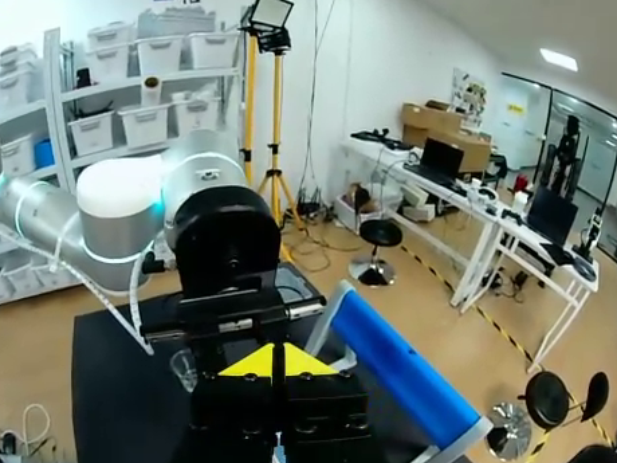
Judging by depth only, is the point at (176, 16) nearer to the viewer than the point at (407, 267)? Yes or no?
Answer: Yes
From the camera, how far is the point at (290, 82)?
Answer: 224 cm
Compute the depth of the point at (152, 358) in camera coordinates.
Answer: 52 cm
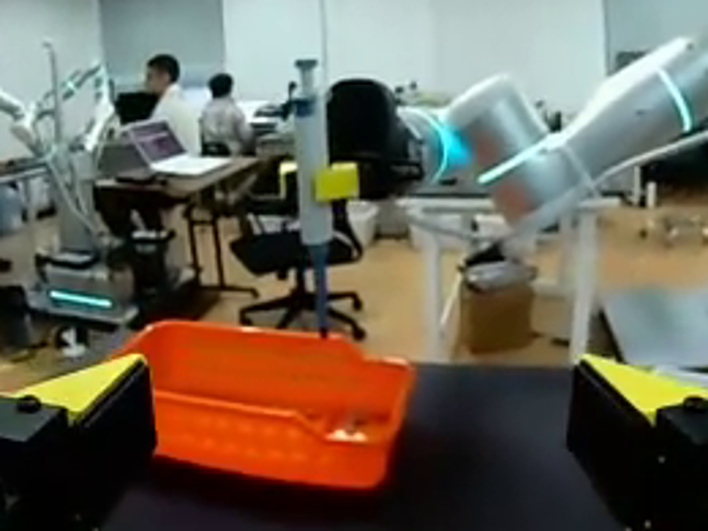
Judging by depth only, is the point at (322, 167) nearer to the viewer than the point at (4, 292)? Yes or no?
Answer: Yes
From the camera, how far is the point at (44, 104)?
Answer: 282 cm
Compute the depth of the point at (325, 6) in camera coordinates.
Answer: 515 cm
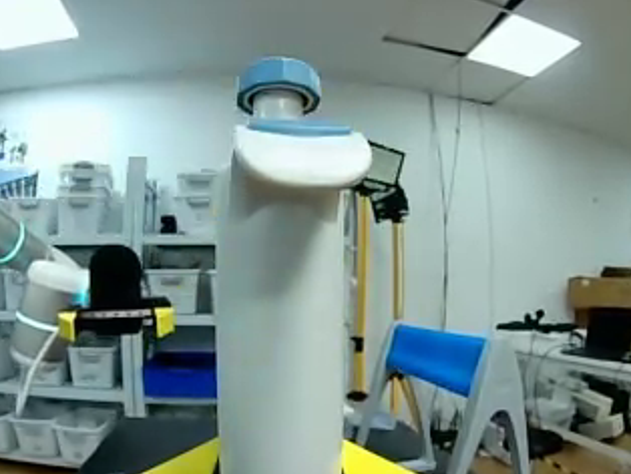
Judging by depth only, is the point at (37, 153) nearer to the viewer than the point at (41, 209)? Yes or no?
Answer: No
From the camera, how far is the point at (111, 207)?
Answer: 234 cm
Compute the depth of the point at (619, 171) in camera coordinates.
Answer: 355 cm
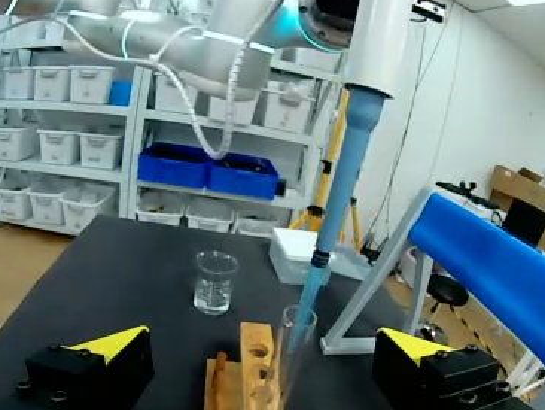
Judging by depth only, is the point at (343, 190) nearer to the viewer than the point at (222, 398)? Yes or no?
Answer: Yes
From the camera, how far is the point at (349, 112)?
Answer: 13 cm
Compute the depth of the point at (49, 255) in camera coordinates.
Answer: 166 cm
